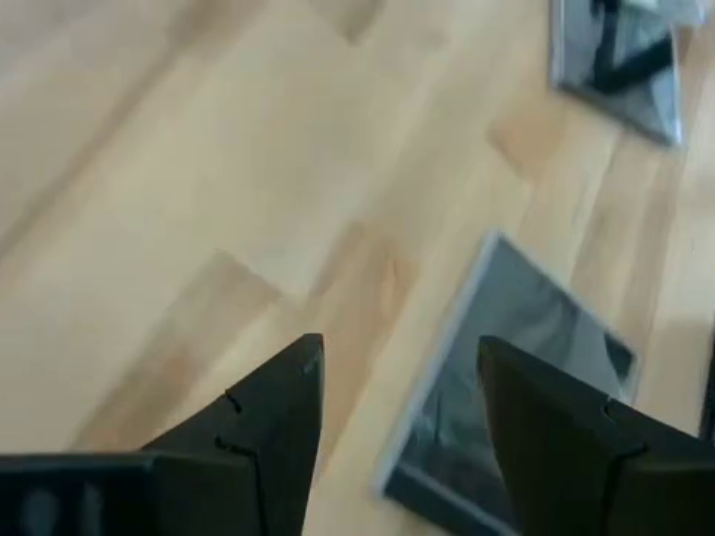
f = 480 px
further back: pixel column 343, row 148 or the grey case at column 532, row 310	grey case at column 532, row 310
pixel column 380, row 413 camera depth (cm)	23.0
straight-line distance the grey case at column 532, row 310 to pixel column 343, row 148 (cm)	15.1
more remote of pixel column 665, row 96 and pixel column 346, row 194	pixel column 665, row 96
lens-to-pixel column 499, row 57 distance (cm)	33.5
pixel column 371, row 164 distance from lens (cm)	26.0
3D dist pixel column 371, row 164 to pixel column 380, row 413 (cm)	12.9
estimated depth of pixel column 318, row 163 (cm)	24.3
